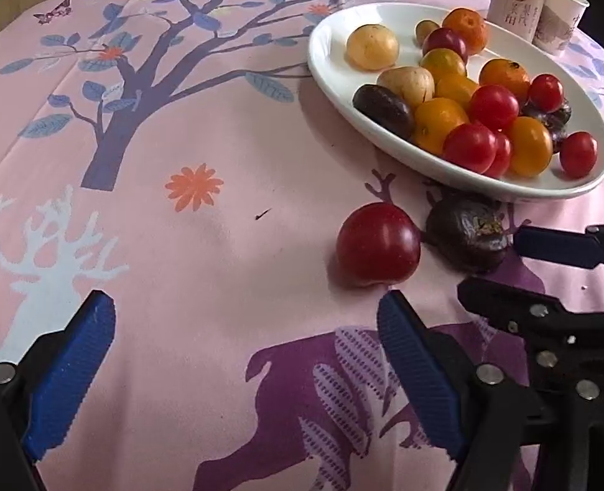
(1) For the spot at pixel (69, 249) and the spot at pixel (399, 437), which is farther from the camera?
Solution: The spot at pixel (69, 249)
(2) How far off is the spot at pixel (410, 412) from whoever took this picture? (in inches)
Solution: 6.0 inches
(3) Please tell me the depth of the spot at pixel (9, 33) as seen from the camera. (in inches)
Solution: 12.8 inches
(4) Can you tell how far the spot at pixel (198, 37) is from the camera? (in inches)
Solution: 12.0 inches
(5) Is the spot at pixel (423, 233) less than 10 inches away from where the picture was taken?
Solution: Yes
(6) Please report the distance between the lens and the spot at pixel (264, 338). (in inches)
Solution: 6.5 inches
